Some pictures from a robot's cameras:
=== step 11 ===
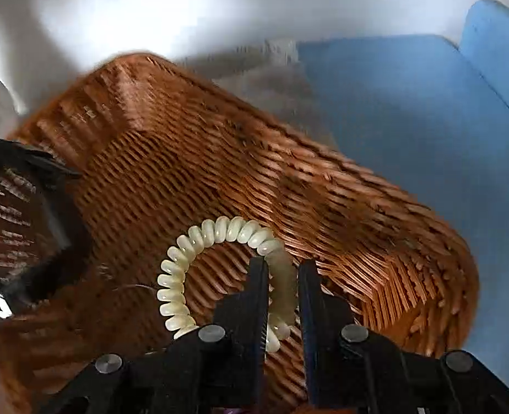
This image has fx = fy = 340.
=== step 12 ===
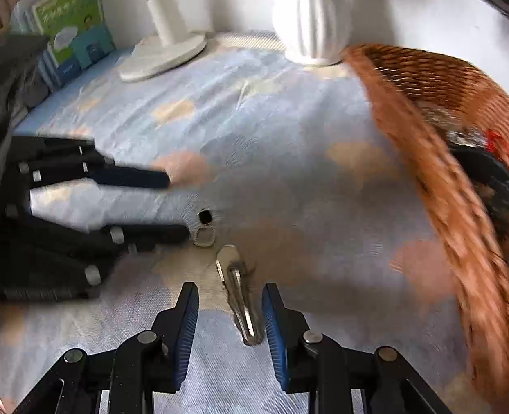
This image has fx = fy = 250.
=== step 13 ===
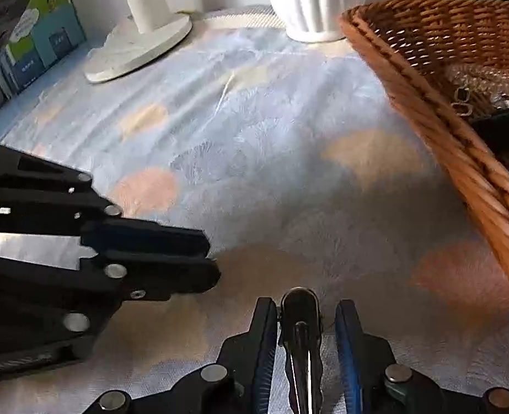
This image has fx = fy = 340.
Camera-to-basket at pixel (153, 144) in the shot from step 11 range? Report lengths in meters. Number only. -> 0.250
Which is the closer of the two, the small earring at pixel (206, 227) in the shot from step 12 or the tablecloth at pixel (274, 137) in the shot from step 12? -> small earring
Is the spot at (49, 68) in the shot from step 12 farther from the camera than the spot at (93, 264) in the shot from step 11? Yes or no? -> Yes
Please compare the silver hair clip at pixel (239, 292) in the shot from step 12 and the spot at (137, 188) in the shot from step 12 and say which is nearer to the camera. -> silver hair clip at pixel (239, 292) in the shot from step 12
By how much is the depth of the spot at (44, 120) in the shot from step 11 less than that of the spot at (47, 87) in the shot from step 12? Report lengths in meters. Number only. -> 0.213
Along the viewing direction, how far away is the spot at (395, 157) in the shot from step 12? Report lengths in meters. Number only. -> 0.178
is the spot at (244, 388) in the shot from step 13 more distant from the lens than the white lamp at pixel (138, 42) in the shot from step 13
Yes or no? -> No
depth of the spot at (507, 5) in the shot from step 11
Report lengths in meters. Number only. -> 0.271
